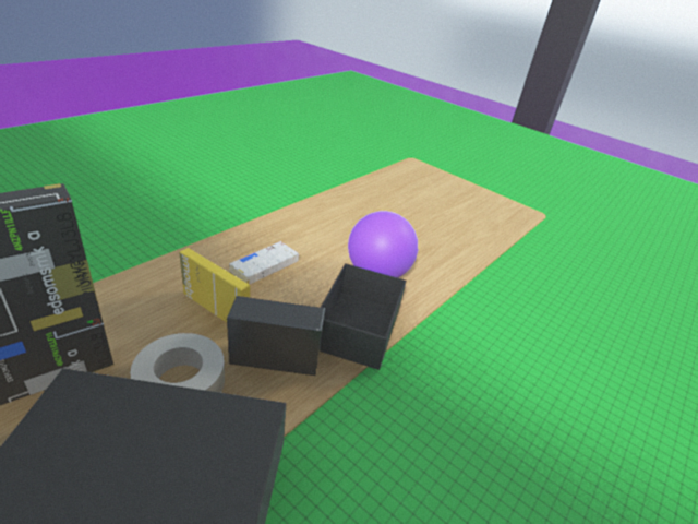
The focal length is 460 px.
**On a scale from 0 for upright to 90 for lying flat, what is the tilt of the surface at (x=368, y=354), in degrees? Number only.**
0

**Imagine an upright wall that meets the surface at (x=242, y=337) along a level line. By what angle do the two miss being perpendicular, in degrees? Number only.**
90

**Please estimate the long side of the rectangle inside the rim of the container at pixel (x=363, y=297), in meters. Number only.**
0.074

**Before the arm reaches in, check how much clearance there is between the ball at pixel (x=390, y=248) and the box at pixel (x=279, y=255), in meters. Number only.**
0.050

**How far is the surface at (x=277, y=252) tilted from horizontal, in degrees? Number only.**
0

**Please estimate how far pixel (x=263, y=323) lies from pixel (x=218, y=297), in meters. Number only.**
0.070

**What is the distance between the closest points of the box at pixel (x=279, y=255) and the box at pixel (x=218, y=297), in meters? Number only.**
0.036

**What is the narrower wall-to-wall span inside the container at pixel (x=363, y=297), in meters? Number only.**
0.053

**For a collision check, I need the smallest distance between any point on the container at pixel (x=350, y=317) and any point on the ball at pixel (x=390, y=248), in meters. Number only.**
0.009

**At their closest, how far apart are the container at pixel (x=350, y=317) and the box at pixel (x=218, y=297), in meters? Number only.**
0.054

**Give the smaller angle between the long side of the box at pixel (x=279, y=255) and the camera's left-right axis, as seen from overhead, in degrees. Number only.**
47

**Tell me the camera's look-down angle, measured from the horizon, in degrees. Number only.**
35

